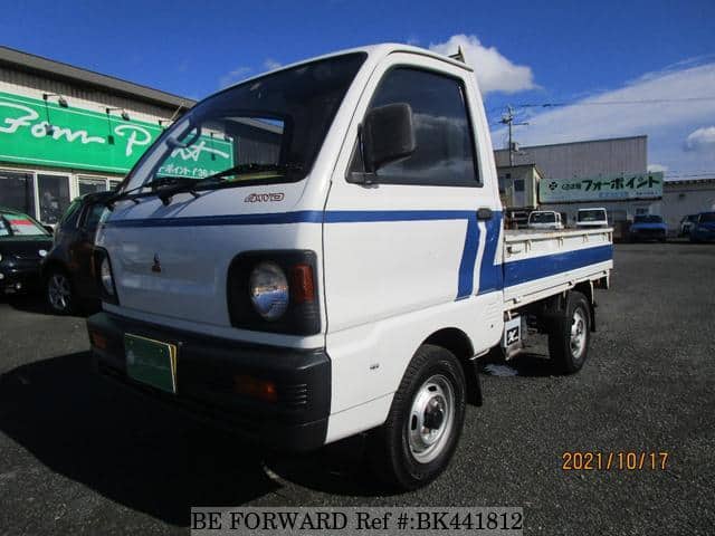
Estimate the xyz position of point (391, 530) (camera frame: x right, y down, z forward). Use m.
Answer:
(0.16, 1.20, 2.19)

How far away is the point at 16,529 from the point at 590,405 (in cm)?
356

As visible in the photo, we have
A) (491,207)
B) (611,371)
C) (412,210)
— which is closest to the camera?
(412,210)

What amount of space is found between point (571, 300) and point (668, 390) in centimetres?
100

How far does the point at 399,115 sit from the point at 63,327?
19.6 ft

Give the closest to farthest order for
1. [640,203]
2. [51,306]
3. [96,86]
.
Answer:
[51,306], [96,86], [640,203]

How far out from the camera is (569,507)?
2336 mm

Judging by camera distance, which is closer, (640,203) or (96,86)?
(96,86)

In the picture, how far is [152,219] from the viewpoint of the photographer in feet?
7.55

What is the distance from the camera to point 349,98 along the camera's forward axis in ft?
6.95

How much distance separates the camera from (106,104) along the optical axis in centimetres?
1207

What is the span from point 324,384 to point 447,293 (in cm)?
94

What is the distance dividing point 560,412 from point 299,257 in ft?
8.47

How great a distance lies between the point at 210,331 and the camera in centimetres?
210

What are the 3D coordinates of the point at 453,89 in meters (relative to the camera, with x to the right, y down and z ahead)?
(0.55, -1.02, 2.76)

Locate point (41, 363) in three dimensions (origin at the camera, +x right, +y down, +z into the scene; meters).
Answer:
(-3.08, 0.93, 4.69)

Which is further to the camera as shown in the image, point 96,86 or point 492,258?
point 96,86

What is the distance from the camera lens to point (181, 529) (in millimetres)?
2195

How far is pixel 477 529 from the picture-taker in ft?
7.31

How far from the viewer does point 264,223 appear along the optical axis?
6.15 ft

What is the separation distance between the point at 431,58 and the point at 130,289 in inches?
79.7

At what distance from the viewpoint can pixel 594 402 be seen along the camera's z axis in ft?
11.9
